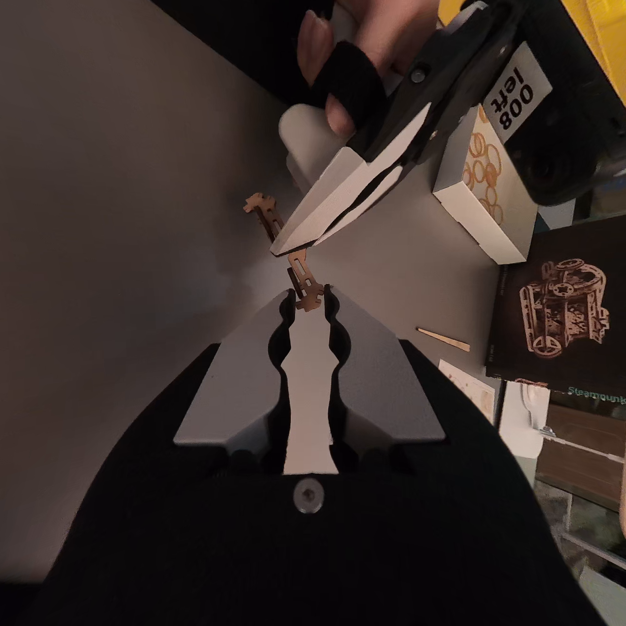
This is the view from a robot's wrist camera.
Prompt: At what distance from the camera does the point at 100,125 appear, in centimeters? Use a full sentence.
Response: The camera sees the point at 100,125 at a depth of 14.0 cm.

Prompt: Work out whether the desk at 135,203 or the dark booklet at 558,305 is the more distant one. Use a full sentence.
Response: Ranking the desk at 135,203 and the dark booklet at 558,305 by depth, the farther comes out as the dark booklet.

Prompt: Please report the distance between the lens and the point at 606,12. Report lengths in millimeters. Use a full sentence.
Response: From the viewpoint of this photo, the point at 606,12 is 375 mm away.

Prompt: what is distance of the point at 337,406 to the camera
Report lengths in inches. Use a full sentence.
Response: From the lens, the point at 337,406 is about 2.9 in away.

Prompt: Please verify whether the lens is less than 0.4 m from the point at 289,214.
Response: yes

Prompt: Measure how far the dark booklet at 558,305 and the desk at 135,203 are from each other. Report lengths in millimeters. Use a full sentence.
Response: Between the dark booklet at 558,305 and the desk at 135,203, the distance is 421 mm.

